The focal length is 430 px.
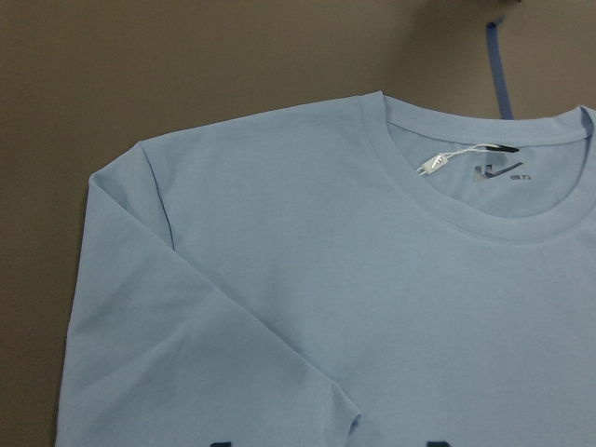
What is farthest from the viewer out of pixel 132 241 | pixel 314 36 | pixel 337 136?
pixel 314 36

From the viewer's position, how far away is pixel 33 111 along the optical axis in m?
0.263

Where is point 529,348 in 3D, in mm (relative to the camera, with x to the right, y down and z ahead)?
(134, 71, 251)

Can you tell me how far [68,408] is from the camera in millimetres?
202

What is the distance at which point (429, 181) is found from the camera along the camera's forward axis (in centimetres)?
28.8

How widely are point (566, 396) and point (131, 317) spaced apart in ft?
0.798

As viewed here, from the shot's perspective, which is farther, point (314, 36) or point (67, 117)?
point (314, 36)

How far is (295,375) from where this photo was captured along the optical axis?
0.224 meters

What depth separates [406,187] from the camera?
283 mm

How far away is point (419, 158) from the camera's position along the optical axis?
11.56 inches

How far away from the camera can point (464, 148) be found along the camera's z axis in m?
0.303

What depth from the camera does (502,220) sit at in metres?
0.284

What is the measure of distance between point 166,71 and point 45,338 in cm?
18.1

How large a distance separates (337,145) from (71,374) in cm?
20.1

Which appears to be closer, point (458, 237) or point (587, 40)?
point (458, 237)

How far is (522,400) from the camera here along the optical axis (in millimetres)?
238

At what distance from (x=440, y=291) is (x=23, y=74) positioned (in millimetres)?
291

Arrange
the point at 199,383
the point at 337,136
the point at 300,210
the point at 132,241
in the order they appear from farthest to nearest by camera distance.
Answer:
1. the point at 337,136
2. the point at 300,210
3. the point at 132,241
4. the point at 199,383

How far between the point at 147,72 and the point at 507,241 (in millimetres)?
260

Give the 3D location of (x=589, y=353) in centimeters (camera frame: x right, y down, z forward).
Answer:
(17.3, 7.6, 25.6)

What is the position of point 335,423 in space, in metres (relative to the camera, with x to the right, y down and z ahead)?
(0.019, 0.099, 0.218)

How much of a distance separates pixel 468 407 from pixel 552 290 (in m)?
0.095

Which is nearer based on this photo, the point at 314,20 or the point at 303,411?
the point at 303,411
